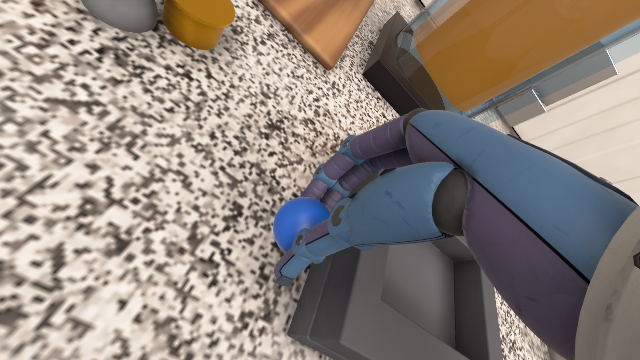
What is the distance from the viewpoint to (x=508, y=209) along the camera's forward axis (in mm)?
64

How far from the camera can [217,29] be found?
239mm

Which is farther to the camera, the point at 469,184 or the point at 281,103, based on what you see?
the point at 281,103

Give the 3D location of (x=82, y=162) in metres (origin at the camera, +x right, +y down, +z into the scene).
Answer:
(-0.151, -0.011, 0.162)

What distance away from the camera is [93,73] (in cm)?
18.5

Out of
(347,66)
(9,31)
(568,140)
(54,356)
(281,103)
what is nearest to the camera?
(54,356)

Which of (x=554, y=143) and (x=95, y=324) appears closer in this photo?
(x=95, y=324)

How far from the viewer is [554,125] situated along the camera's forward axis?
3.313ft

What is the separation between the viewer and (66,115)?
0.17 m

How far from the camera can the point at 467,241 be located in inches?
2.97

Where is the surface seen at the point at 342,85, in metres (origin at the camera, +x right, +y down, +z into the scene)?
(0.034, -0.145, 0.390)

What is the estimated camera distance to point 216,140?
22.6 cm

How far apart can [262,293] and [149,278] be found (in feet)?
0.26

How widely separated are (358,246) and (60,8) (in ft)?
0.88

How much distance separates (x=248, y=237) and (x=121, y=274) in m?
0.08

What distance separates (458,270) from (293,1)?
1.398 ft

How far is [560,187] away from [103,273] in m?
0.21

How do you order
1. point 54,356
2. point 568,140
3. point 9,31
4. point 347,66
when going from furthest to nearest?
point 568,140
point 347,66
point 9,31
point 54,356

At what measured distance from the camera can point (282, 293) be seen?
0.697ft

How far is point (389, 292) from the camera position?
248mm

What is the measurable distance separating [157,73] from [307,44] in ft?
0.68

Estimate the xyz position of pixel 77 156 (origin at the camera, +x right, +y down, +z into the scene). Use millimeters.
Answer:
(-154, -15, 162)

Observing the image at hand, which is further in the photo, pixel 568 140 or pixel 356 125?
pixel 568 140
